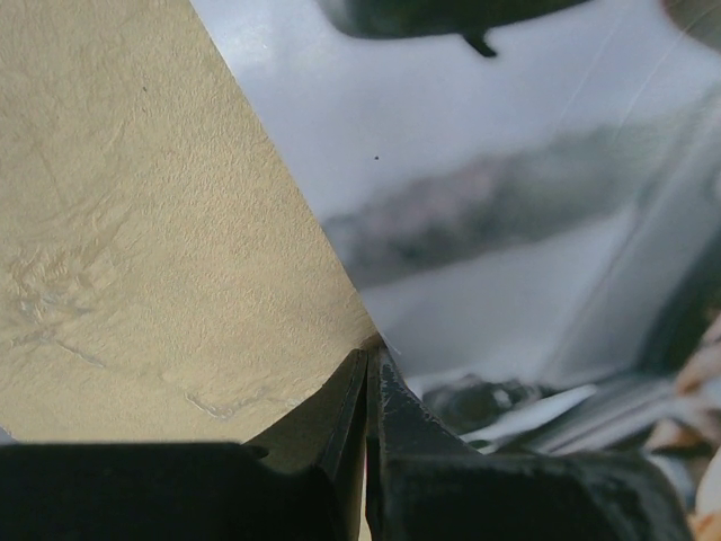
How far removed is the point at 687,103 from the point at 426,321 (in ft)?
0.263

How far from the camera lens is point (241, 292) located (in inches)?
5.81

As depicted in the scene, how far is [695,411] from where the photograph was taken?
13.0 centimetres

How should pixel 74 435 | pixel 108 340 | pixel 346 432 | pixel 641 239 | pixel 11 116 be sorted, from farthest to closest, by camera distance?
1. pixel 74 435
2. pixel 108 340
3. pixel 11 116
4. pixel 641 239
5. pixel 346 432

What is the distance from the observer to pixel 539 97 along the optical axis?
9.9cm

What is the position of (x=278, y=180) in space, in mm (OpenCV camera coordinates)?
(-20, -23, 125)

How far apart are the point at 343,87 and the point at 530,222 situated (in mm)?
53

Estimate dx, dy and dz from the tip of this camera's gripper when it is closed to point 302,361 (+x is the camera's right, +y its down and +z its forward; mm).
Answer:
(-22, 3, 10)

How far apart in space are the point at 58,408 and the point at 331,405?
0.524ft

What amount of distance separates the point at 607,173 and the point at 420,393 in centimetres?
8.4

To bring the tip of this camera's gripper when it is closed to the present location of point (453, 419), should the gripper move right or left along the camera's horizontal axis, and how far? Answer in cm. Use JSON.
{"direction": "right", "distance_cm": 2.6}

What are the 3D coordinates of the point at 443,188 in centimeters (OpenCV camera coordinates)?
(2.0, -1.9, 11.4)

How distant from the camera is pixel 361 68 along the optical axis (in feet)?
0.344

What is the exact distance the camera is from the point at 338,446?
0.075 m

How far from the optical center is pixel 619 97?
95mm

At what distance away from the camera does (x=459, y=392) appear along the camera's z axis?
146mm

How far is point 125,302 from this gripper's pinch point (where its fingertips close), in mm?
81

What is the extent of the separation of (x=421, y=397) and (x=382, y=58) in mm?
99

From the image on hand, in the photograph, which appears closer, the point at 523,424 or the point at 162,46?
the point at 162,46

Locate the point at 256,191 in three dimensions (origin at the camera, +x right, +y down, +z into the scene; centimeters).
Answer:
(-2.7, -2.1, 12.8)

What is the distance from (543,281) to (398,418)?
5.7 centimetres

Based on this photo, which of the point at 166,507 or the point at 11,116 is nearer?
the point at 166,507

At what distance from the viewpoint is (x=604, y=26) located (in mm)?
90

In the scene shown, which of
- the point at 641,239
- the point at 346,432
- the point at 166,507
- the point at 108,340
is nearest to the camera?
the point at 166,507

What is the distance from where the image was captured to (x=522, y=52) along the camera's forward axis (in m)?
0.095

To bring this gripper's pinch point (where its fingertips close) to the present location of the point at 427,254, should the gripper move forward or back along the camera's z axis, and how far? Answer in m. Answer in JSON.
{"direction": "back", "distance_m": 0.024}
